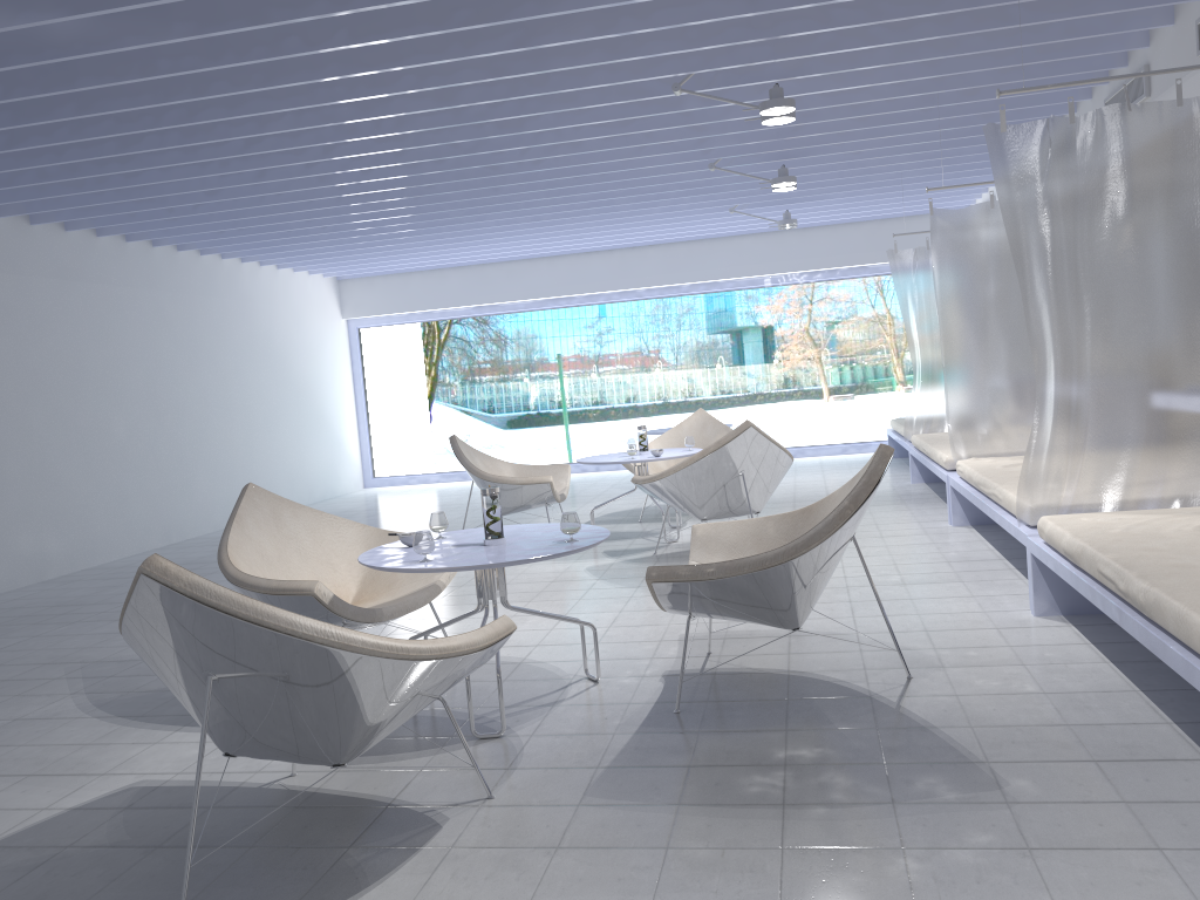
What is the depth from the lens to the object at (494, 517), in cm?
338.5
